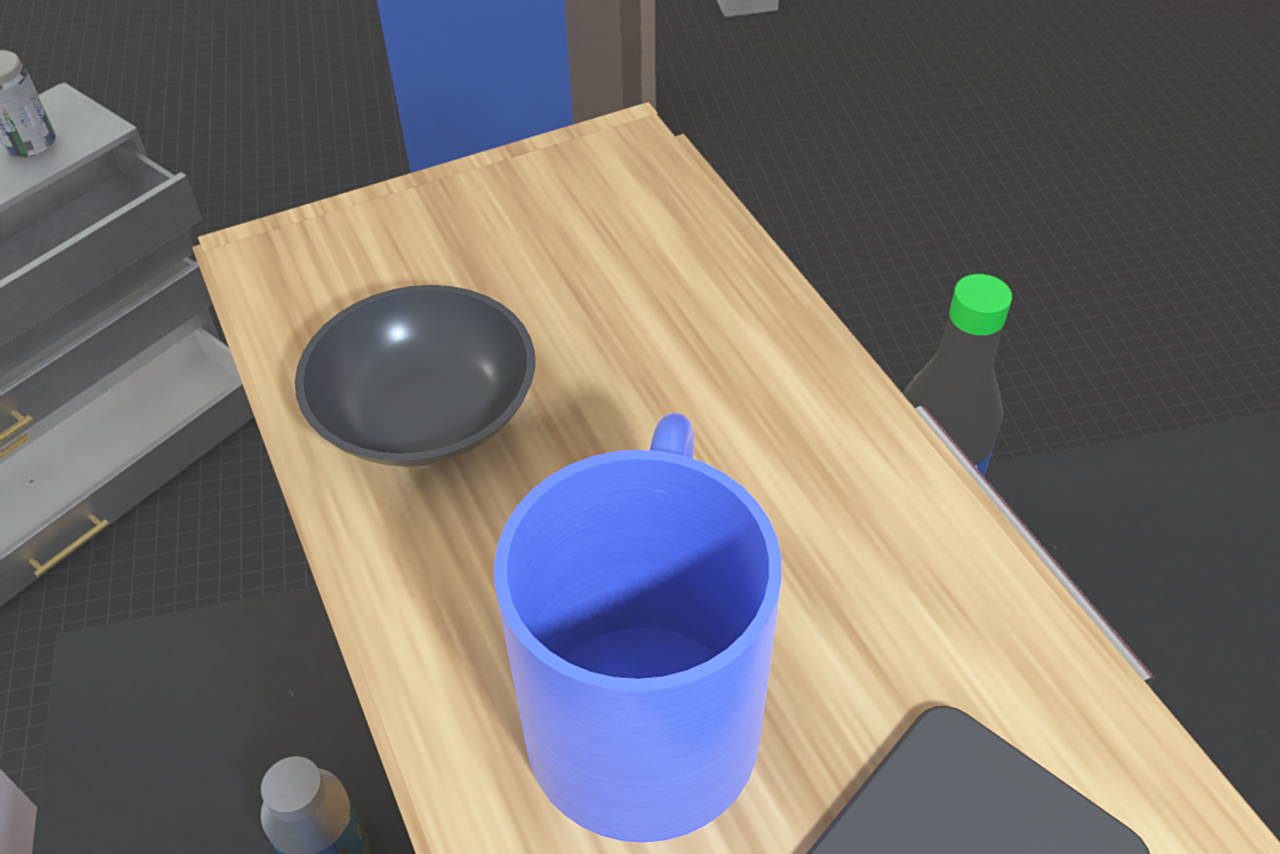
**Question:** Work out whether the mug seen at (x=640, y=609) or the bowl seen at (x=415, y=375) is the more distant one. Use a full sentence.
**Answer:** Comparing the mug seen at (x=640, y=609) with the bowl seen at (x=415, y=375), the object at greater depth is the bowl.

**Question:** Depth reading at the bottle seen at (x=309, y=811) (mm)? Use a full sentence.
**Answer:** The range from the camera to the bottle seen at (x=309, y=811) is 625 millimetres.

**Question:** The surface at (x=288, y=782) or the surface at (x=469, y=764), farther from camera? Use a full sentence.
**Answer:** Checking the surface at (x=288, y=782) against the surface at (x=469, y=764), the farther from the camera turns out to be the surface at (x=288, y=782).

**Question:** Checking: how far is the surface at (x=484, y=837) from my camera right now (mm)? Use a full sentence.
**Answer:** The estimated depth of the surface at (x=484, y=837) from the camera is 338 millimetres.

**Question:** What depth would a depth sensor at the camera report for the surface at (x=225, y=351) (mm)? Use a full sentence.
**Answer:** The surface at (x=225, y=351) has a depth from the camera of 2163 millimetres.

